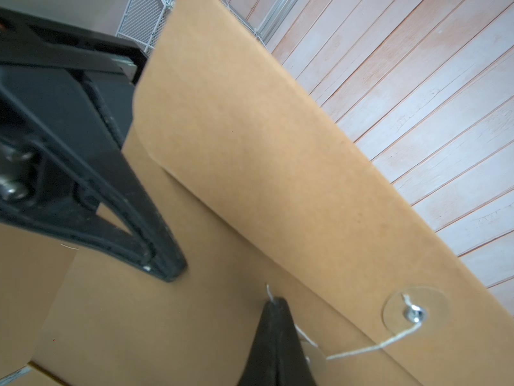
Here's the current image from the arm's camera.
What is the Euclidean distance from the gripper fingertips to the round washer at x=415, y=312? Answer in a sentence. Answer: The distance from the fingertips to the round washer at x=415, y=312 is 5.6 cm.
